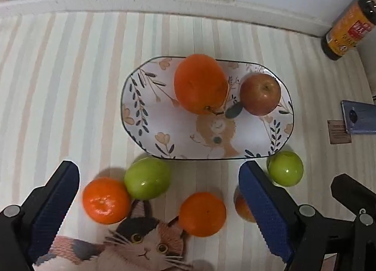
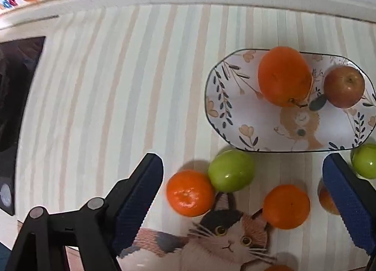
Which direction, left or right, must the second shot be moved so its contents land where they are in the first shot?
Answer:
left
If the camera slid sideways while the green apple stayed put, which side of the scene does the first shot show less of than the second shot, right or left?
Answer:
left
